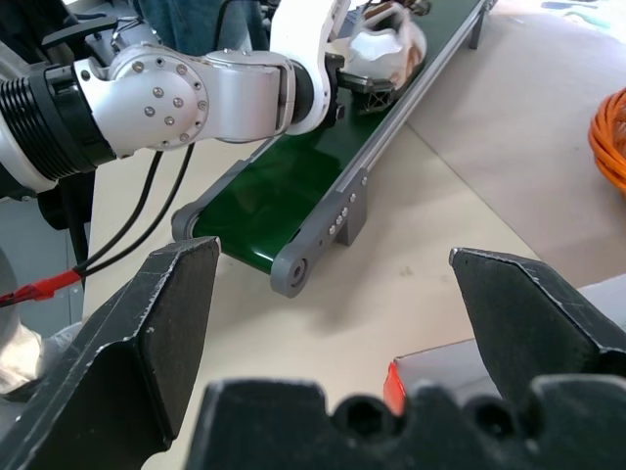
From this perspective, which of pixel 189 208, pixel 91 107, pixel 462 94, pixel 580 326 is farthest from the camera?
pixel 462 94

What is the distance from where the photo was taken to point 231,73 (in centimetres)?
22.9

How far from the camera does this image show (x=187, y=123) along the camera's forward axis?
0.749 ft

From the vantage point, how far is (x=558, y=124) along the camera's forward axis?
0.440 metres

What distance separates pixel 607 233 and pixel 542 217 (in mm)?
50

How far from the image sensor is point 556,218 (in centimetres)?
34.0

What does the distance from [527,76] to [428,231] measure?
0.335 metres

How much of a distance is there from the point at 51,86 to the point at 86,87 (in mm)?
17

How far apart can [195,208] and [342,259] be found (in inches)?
5.05

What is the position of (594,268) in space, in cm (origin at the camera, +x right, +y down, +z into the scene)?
(22.2, 2.8, 29.8)

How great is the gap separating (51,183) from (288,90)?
0.517 ft

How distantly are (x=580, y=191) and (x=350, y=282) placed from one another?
0.240 meters

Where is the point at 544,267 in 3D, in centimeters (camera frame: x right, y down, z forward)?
(4.6, 0.7, 7.5)

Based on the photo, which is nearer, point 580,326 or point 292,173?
point 580,326

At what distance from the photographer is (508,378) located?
3.11 inches

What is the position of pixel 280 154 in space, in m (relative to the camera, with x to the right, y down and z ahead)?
(-0.025, -0.068, 0.334)

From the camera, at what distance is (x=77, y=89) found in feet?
0.662

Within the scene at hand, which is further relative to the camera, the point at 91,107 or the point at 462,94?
the point at 462,94

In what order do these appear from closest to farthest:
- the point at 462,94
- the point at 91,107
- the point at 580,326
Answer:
the point at 580,326
the point at 91,107
the point at 462,94

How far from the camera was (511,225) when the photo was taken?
1.115 feet

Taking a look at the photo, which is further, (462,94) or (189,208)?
(462,94)

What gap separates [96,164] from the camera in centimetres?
22.7

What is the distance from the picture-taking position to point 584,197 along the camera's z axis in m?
0.355
